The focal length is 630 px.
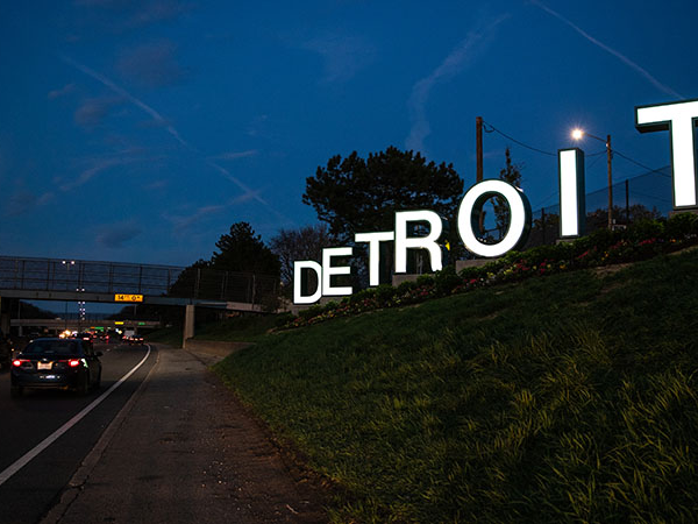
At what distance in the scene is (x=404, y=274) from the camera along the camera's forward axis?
29601mm

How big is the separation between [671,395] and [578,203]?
55.4ft

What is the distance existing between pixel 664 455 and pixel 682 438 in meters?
0.27

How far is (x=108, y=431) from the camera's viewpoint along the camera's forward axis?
10688 millimetres

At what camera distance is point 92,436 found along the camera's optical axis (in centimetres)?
1028

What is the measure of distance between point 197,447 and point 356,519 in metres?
4.51

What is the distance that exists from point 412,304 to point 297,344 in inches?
167

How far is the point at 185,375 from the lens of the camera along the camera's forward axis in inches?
970

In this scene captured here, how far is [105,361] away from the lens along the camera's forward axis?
116 ft

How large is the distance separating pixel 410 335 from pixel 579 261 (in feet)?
18.8

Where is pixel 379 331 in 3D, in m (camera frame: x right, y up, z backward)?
(0.75, -1.68, -15.12)

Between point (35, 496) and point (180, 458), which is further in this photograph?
point (180, 458)

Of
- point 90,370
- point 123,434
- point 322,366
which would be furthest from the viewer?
point 90,370

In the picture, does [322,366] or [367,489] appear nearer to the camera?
[367,489]

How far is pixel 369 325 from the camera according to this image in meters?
17.5

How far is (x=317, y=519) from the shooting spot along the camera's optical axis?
5583 mm

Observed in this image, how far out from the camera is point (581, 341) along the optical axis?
7744 mm

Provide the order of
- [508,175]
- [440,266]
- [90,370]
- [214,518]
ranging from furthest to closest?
[508,175] > [440,266] > [90,370] > [214,518]

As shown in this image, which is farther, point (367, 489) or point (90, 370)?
point (90, 370)

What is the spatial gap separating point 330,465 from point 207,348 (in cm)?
4151

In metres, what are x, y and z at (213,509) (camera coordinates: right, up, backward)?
(-1.29, -2.35, -5.98)

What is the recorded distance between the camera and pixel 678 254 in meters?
12.1

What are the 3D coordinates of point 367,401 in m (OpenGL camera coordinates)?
(0.27, -2.04, -9.17)
